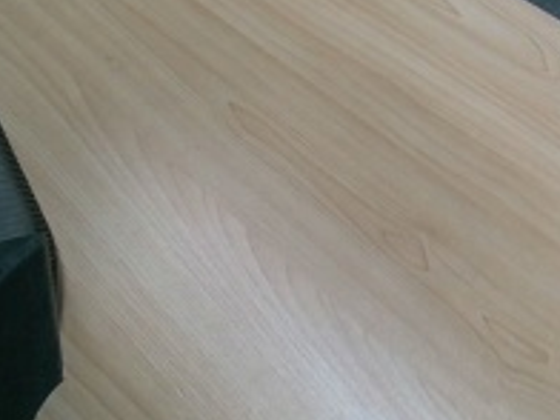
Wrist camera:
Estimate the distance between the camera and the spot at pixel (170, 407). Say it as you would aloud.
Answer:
twenty-nine centimetres
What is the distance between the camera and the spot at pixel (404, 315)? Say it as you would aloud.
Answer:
thirty-two centimetres
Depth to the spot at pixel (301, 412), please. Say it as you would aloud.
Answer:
twenty-nine centimetres
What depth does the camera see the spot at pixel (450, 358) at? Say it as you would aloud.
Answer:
thirty centimetres
